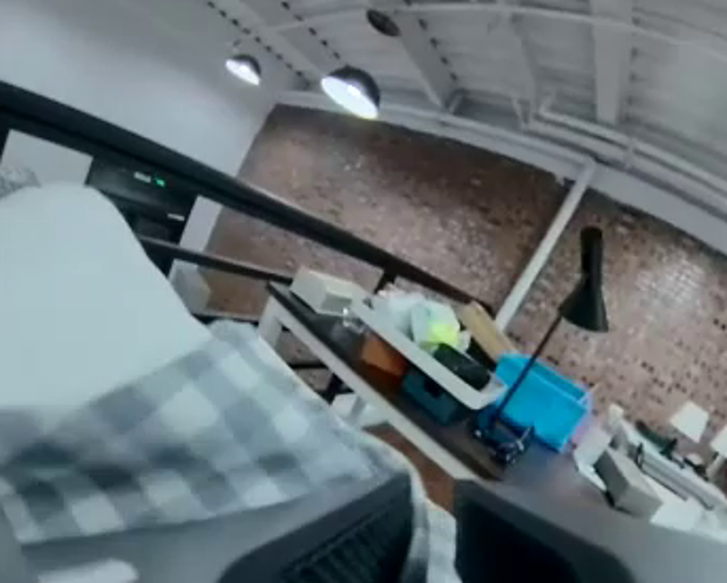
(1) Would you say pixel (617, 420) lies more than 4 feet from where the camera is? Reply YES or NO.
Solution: NO
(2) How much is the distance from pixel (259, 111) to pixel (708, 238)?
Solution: 21.9 feet
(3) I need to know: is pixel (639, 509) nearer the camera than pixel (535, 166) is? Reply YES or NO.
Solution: YES
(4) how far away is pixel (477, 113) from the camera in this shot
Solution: 10.6 feet
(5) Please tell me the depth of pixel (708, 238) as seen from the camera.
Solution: 5.3 feet
